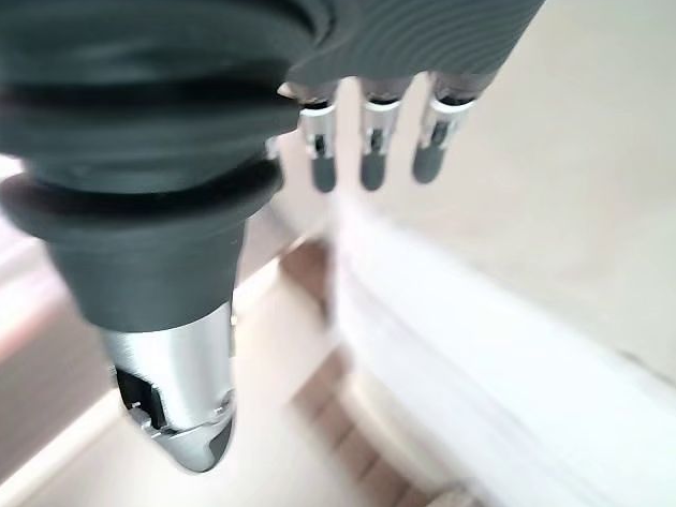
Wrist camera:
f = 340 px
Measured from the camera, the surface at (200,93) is 6.1 cm away.
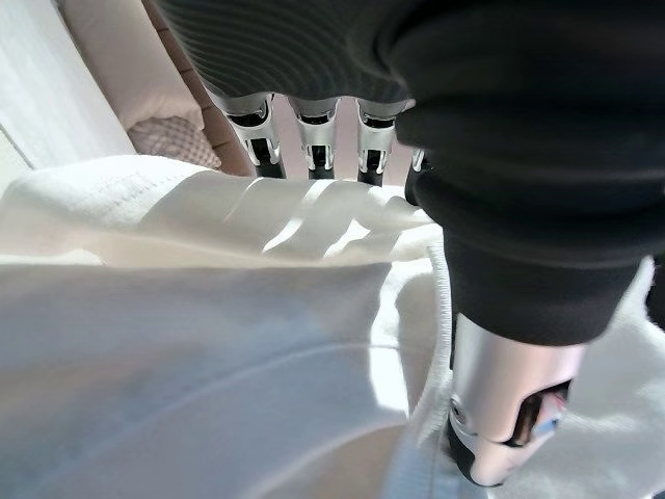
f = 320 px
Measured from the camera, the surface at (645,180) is 5.3 cm away.
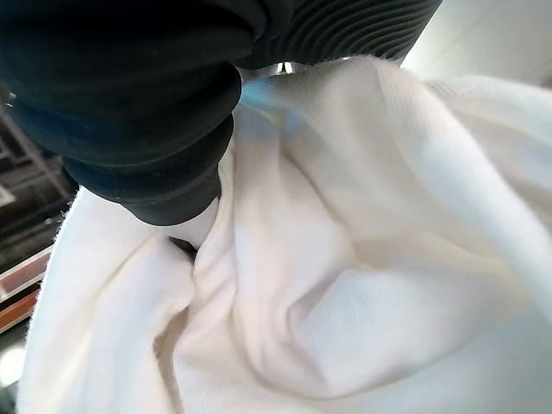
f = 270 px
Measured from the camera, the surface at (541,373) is 8.8 cm away.
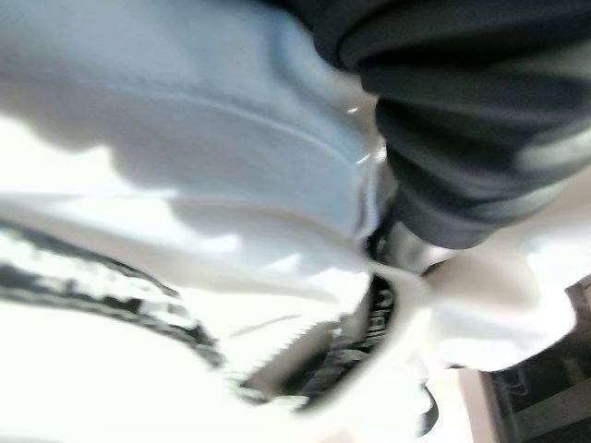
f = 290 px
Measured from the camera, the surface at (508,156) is 7.0 cm away.
